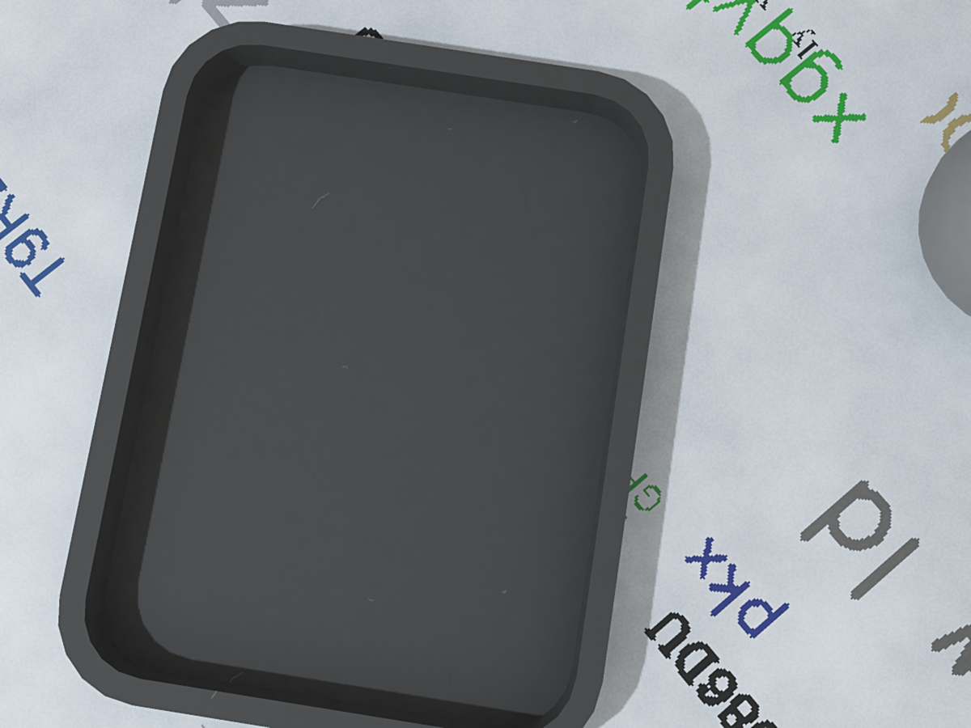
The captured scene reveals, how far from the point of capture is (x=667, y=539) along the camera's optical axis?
0.329 m

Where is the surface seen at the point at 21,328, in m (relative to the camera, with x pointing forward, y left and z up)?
(0.338, 0.146, 0.011)

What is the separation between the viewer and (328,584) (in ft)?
1.064

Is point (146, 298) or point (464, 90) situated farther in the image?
point (464, 90)

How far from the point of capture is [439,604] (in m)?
0.323

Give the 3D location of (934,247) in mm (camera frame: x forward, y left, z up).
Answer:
(306, -128, 33)

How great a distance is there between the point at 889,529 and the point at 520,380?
0.122 metres

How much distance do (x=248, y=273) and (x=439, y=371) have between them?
0.222ft

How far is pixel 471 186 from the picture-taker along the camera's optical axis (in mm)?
341

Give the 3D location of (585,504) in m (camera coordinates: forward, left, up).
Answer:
(0.327, -0.031, -0.043)

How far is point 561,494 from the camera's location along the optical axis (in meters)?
0.328

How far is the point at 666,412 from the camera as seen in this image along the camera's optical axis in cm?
33.4

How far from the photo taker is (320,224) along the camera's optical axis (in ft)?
1.113

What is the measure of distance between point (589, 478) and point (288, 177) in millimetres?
134

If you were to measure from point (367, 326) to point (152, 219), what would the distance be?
7.2cm

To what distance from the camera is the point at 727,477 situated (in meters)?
0.332

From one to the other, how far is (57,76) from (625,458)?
0.721 ft

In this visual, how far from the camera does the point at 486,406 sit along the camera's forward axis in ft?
1.087

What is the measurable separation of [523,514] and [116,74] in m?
0.194
